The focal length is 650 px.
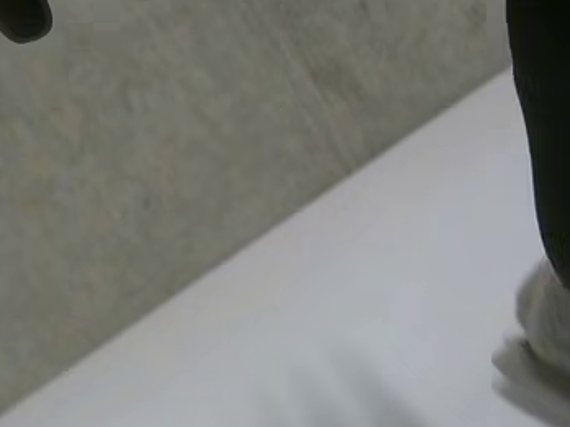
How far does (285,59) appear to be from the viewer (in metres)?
0.670

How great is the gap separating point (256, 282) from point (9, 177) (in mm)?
263

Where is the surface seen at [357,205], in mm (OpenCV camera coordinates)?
(72, -9, 640)

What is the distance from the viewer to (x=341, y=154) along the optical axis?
0.708 meters

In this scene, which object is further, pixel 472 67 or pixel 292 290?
pixel 472 67

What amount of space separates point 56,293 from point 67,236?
6.1cm

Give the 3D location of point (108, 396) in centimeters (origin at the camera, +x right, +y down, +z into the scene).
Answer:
(-15.6, 16.2, 57.4)

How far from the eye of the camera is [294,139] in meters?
0.690

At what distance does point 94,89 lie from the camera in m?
0.627

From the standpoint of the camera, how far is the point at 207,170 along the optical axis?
673mm

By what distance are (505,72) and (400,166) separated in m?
0.184

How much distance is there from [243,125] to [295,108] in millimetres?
59

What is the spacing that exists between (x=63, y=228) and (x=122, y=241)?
0.060m

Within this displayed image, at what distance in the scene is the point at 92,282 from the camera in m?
0.666

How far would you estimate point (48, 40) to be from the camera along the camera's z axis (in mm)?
606

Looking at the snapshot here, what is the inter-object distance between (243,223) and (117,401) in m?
0.226

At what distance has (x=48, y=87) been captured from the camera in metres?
0.616

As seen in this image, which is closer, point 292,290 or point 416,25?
point 292,290

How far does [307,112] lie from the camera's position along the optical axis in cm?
68.8

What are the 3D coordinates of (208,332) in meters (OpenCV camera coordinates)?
(-0.068, 0.106, 0.576)
